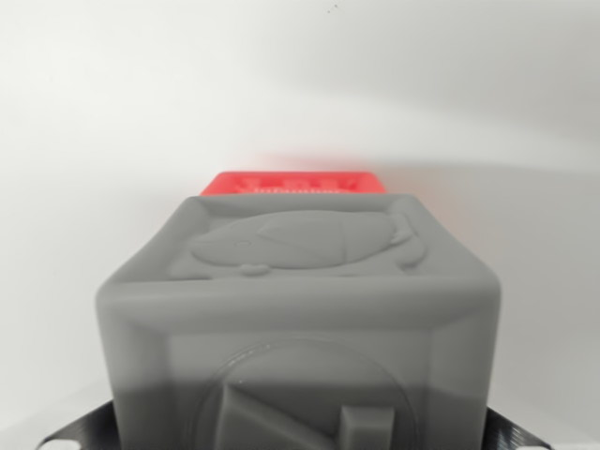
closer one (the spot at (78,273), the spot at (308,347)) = spot at (308,347)
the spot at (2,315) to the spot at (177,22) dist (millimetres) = 126
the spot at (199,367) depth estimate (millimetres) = 76
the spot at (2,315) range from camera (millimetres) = 179
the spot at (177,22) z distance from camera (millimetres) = 151
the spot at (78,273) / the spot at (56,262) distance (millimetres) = 8
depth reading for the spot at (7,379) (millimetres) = 187
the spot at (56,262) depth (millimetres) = 173
